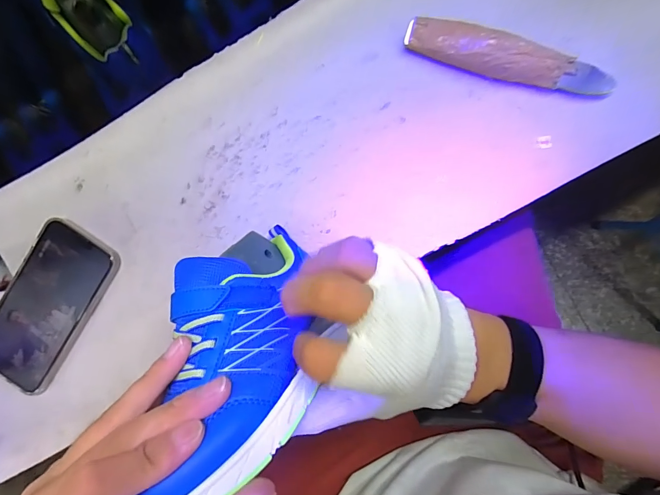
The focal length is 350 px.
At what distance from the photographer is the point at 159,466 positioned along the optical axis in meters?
0.145

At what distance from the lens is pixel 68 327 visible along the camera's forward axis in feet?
1.041

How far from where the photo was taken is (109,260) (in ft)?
1.034

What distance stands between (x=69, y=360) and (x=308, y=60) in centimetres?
37.0

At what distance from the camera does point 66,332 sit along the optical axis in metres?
0.317

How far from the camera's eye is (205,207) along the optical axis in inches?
12.67

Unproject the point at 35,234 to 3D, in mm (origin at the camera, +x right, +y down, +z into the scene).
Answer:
(-287, -13, 321)

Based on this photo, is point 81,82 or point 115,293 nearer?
point 115,293

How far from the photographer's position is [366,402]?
202 mm

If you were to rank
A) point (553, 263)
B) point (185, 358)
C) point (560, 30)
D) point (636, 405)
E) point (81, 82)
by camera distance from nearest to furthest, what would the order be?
point (185, 358) → point (636, 405) → point (560, 30) → point (81, 82) → point (553, 263)

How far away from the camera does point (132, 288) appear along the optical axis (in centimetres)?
32.7

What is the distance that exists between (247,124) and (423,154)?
163 millimetres

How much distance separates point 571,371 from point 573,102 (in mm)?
232

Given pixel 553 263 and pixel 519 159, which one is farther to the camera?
pixel 553 263

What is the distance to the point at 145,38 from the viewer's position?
40.0 cm

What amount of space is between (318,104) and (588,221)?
3.385 feet

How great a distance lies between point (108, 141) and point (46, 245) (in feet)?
0.383

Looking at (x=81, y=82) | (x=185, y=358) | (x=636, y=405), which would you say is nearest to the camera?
(x=185, y=358)

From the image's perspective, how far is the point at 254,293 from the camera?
0.223 metres

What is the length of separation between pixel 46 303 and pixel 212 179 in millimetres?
200

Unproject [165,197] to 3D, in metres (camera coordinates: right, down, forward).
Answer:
(-0.158, -0.048, 0.324)

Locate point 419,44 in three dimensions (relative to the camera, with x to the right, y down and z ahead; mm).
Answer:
(75, -172, 302)
